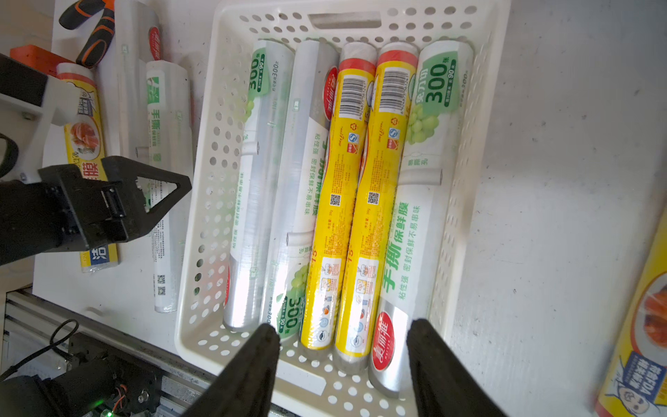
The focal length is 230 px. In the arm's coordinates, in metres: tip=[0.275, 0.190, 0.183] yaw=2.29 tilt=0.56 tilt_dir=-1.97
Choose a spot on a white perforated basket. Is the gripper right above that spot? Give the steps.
White perforated basket: pixel (313, 390)
Where the gripper would land: (379, 267)
Error right in the picture ≈ -0.058 m
Error up in the picture ≈ -0.104 m
Picture right, in the arm's axes = (cos(yaw), sin(yaw)) = (cos(2.29), sin(2.29)) = (-0.659, 0.752)
Picture up, in the arm's axes = (-sin(yaw), cos(yaw)) = (-0.752, -0.659)
Move = error right * picture right + error up * picture up = -0.058 * (-0.659, 0.752) + (-0.104) * (-0.752, -0.659) = (0.116, 0.025) m
Goal = tip + move = (0.275, 0.190) + (0.116, 0.025) = (0.391, 0.215) m
Length of the move = sqrt(0.116^2 + 0.025^2) = 0.119 m
Lined up (within 0.02 m)? 0.119 >= 0.02, so no
